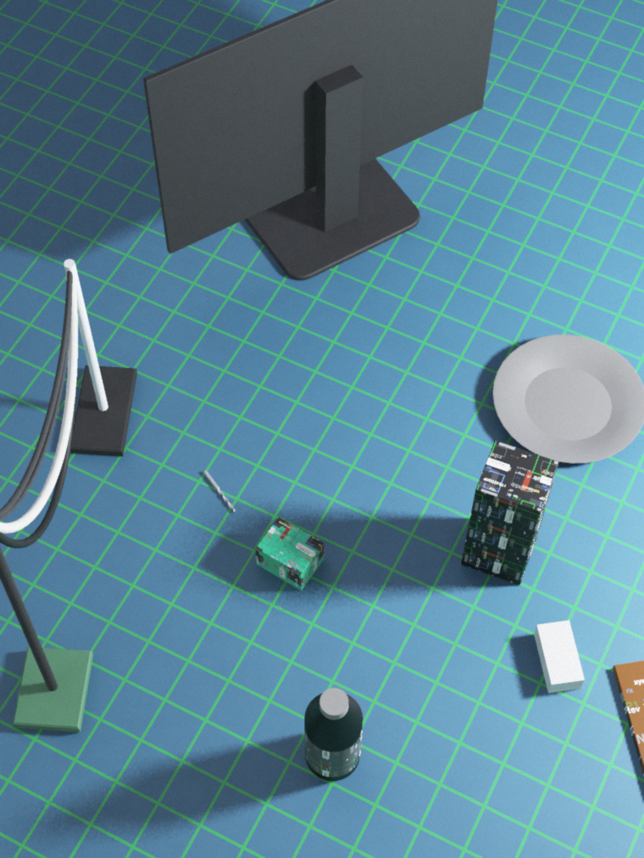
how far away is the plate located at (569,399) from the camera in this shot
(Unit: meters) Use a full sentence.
Relative to the camera, the plate located at (569,399) sits at a depth of 1.87 metres.
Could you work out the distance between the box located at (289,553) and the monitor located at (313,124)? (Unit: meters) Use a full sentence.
The distance from the box located at (289,553) to the monitor located at (313,124) is 0.57 metres.
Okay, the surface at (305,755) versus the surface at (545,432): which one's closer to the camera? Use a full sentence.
Of the surface at (545,432) and the surface at (305,755), the one nearer the lens is the surface at (305,755).
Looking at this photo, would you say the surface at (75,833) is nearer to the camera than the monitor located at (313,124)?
Yes.
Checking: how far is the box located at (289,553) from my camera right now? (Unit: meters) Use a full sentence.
The box located at (289,553) has a depth from the camera of 1.71 metres.
